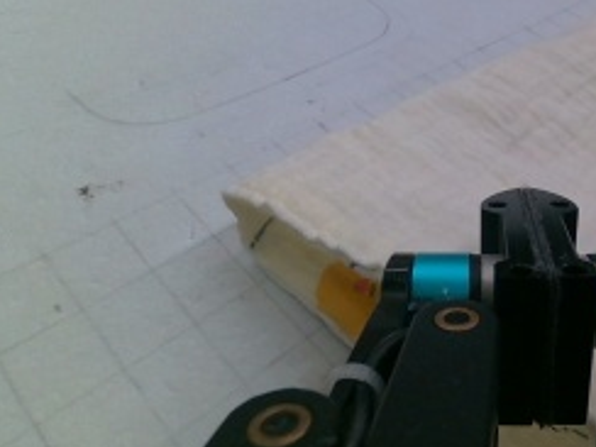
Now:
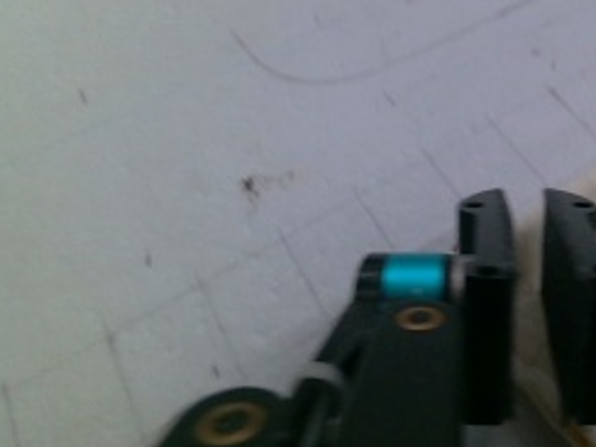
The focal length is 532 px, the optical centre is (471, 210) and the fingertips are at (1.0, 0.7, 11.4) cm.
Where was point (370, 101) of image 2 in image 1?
[184, 134]
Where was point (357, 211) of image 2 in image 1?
[174, 201]
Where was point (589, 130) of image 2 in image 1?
[346, 147]
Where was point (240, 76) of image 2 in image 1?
[76, 122]
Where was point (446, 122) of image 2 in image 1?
[243, 146]
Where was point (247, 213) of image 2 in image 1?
[84, 209]
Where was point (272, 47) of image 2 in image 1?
[103, 102]
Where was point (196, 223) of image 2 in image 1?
[39, 217]
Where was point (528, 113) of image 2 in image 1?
[303, 138]
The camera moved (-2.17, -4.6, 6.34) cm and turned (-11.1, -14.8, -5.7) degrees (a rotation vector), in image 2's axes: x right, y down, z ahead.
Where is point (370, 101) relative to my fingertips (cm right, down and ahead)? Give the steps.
Match in image 1: (184, 134)
Lens distortion: small
Without the rotation = (184, 134) rotated by (11.1, 14.8, 5.7) degrees = (347, 16)
Parallax in y = 16 − 101 = -85 px
Pixels from centre = 16 − 210 = -194 px
Depth = (focal length × move down − pixels from centre × move ahead) / parallax = (532 × (-4.6) − (-194) × 6.34) / (-85) = (-2447.2 − (-1229.96)) / (-85) = -1217.24 / (-85) = 14.3 cm
Right of the camera = (x − centre x) × depth / focal length = (370 − 471) × 14.3 / 532 = -2.7 cm
Down from the camera = (y − centre y) × depth / focal length = (101 − 210) × 14.3 / 532 = -2.9 cm
Offset = (right, down, depth) − fingertips = (-2.7, -2.9, 14.3) − (1.0, 0.7, 11.4) = (-3.7, -3.6, 2.9) cm
Would the fingertips close on that exact spot? no
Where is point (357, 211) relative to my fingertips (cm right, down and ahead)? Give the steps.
Match in image 1: (174, 201)
Lens distortion: small
Without the rotation = (174, 201) rotated by (11.1, 14.8, 5.7) degrees = (337, 81)
Parallax in y = 81 − 211 = -130 px
Pixels from centre = 81 − 210 = -129 px
Depth = (focal length × move down − pixels from centre × move ahead) / parallax = (532 × (-4.6) − (-129) × 6.34) / (-130) = (-2447.2 − (-817.86)) / (-130) = -1629.34 / (-130) = 12.5 cm
Right of the camera = (x − centre x) × depth / focal length = (357 − 471) × 12.5 / 532 = -2.7 cm
Down from the camera = (y − centre y) × depth / focal length = (211 − 210) × 12.5 / 532 = 0.0 cm
Offset = (right, down, depth) − fingertips = (-2.7, 0.0, 12.5) − (1.0, 0.7, 11.4) = (-3.7, -0.7, 1.1) cm
Would the fingertips close on that exact spot? maybe
